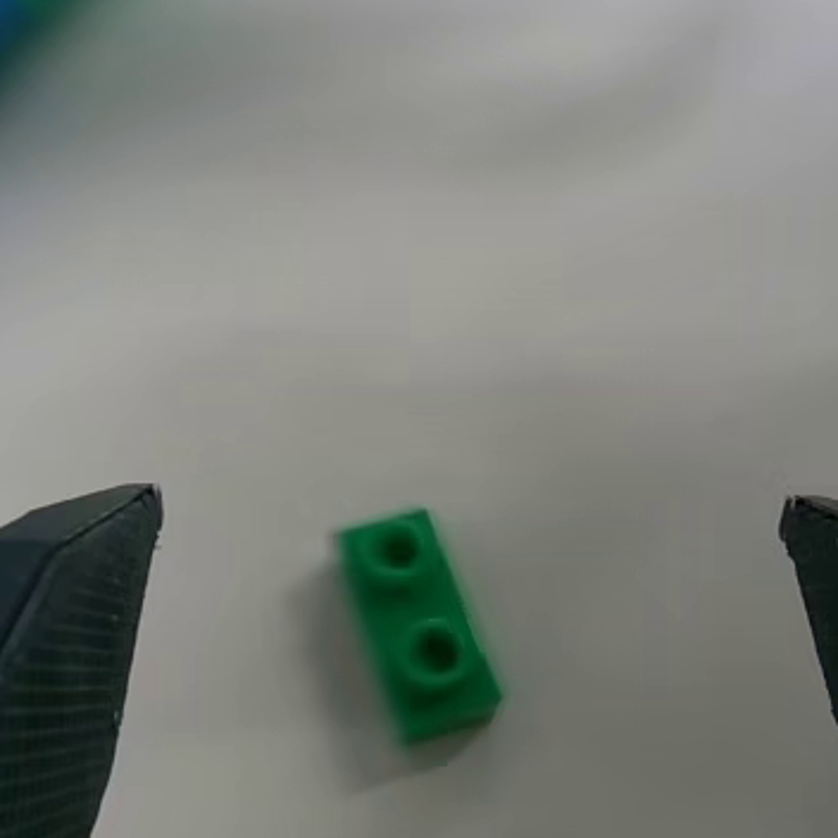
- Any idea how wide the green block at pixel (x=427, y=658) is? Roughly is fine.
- 15 millimeters
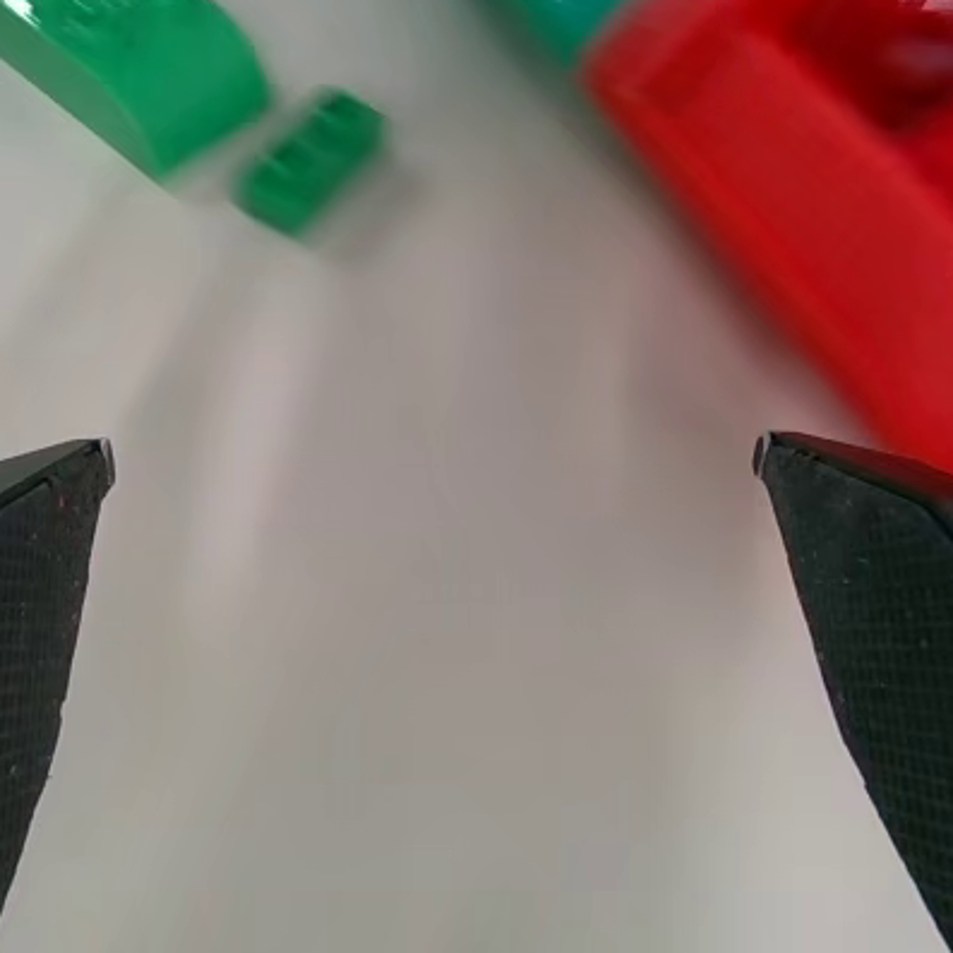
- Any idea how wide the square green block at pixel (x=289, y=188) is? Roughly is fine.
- 17 millimeters
